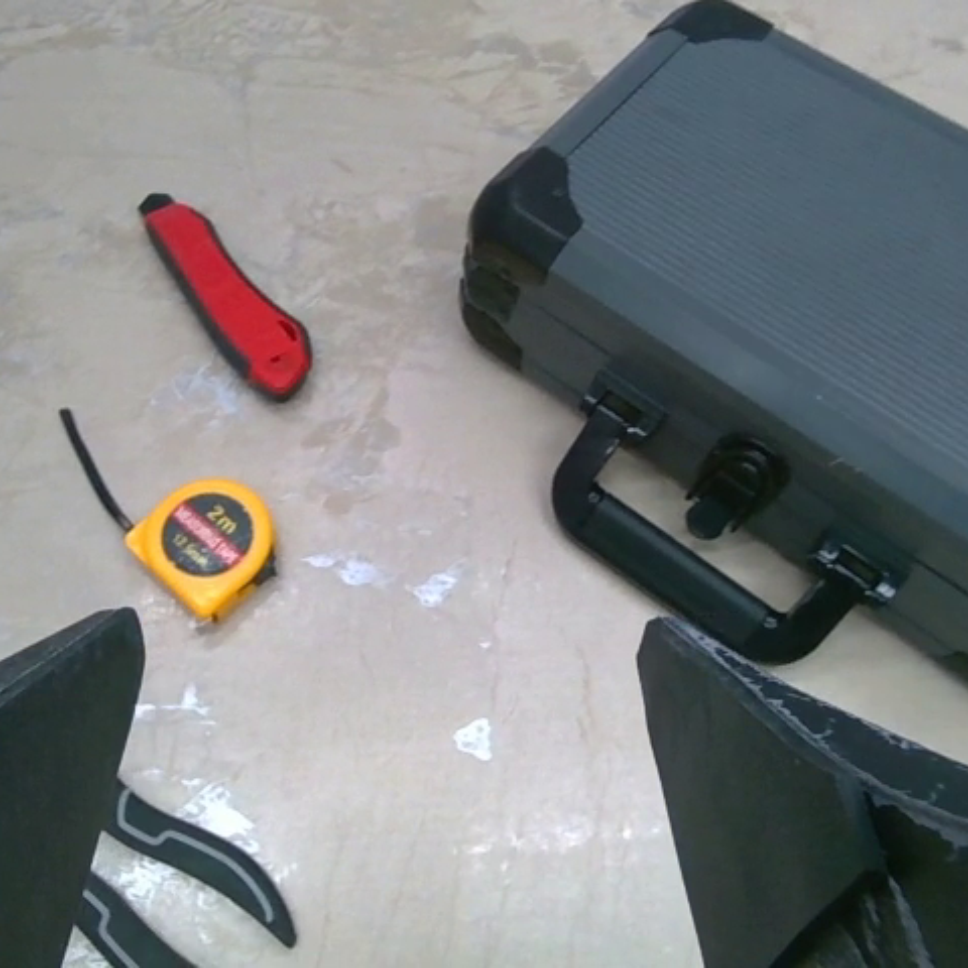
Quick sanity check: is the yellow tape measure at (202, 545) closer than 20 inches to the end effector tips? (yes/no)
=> yes
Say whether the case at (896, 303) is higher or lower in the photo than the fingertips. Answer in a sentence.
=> The case at (896, 303) is higher in the photo.
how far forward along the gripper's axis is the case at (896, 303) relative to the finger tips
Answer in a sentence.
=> It's 8.7 inches.
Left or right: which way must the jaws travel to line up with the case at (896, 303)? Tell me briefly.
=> Confirmed: right.
